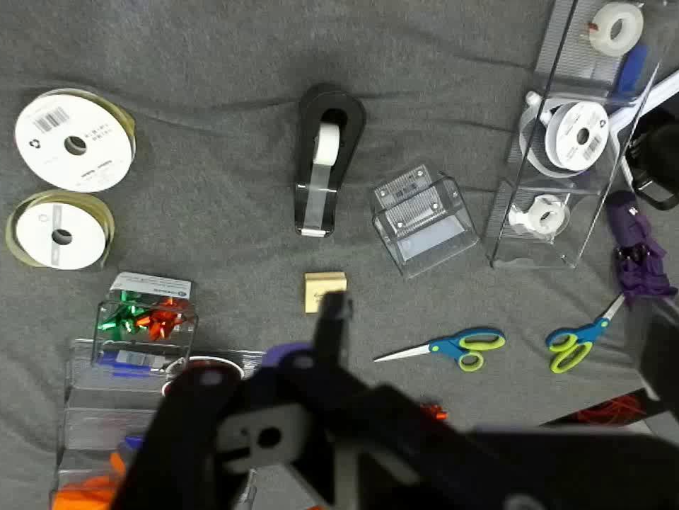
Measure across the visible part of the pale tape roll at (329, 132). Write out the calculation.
Actual size ≈ 4.3 cm
Opposite edges: (324, 165), (330, 123)
Size in pixels = √((330 − 324)² + (165 − 123)²) = 42 px
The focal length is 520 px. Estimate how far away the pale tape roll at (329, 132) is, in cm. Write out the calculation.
Depth = focal length × actual size ÷ size in pixels = 520 × 4.3 ÷ 42 = 53.2 cm
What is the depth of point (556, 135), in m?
0.624
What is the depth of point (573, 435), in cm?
9.6
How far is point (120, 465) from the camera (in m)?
0.730
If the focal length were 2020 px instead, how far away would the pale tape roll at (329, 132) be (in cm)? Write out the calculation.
Depth = focal length × actual size ÷ size in pixels = 2020 × 4.3 ÷ 42 = 206.8 cm
